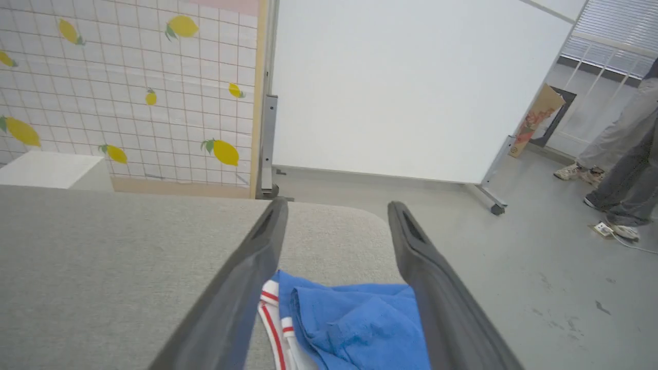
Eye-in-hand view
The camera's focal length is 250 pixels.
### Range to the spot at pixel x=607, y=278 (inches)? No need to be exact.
40 in

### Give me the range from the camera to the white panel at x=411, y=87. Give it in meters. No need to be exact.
1.05 m

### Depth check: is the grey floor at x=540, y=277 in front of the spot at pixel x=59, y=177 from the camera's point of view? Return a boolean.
false

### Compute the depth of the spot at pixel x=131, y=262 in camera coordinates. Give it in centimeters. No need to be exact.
28 cm

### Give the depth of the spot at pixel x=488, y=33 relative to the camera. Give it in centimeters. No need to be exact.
98 cm

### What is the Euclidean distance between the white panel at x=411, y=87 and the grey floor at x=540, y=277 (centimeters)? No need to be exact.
90 cm

